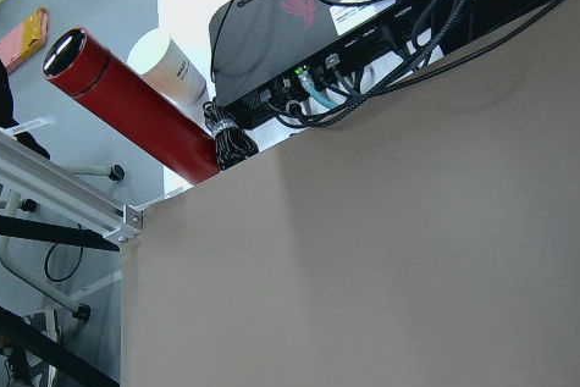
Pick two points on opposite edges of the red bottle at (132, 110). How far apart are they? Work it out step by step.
Actual span ≈ 6.0 cm
Edge pixels: (117, 129), (152, 88)
Apparent span = √((152 - 117)² + (129 - 88)²) = 54 px
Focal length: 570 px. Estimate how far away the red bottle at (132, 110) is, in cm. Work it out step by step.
Distance from the camera = focal length × actual span / apparent span = 570 × 6.0 / 54 = 63.3 cm
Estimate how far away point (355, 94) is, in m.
0.601
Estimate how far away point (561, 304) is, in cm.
39.0
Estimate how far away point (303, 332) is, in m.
0.484
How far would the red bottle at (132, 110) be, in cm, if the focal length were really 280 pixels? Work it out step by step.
Distance from the camera = focal length × actual span / apparent span = 280 × 6.0 / 54 = 31.1 cm
